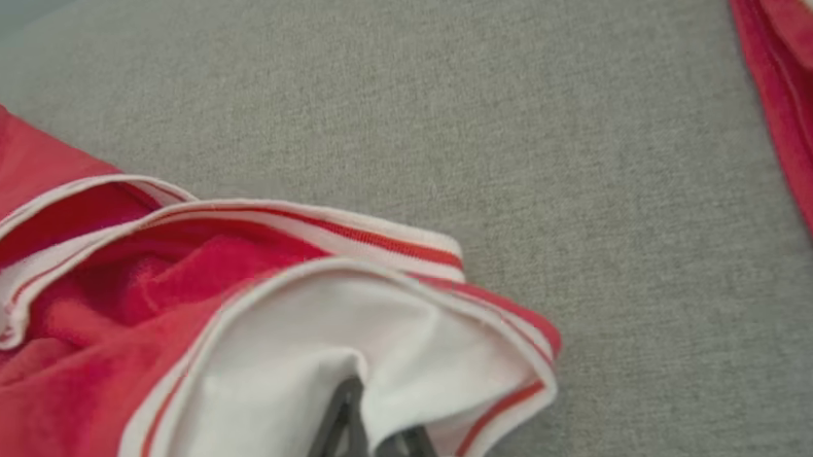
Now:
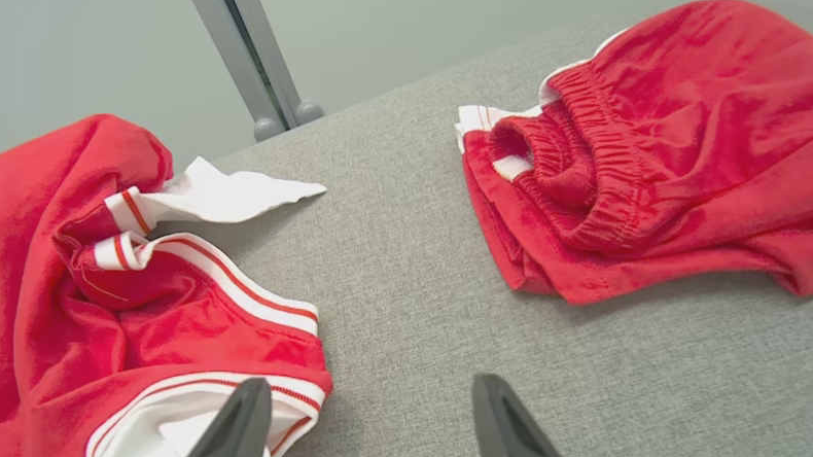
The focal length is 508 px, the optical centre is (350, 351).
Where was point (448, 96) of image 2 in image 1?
out of view
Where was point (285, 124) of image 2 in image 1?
out of view
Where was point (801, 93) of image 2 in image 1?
out of view
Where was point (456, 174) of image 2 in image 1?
out of view
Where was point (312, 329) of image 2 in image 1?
[452, 282]
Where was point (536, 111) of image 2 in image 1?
out of view
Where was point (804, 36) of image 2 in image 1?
out of view
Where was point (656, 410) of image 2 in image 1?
out of view
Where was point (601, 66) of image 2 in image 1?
out of view
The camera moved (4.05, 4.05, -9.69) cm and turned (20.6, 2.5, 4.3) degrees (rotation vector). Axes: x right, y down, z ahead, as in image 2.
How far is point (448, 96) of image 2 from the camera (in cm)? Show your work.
In image 1: out of view, so can't triangulate
Depth ~ 36.5 cm
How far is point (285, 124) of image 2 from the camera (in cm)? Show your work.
In image 1: out of view, so can't triangulate
Depth ~ 77.2 cm
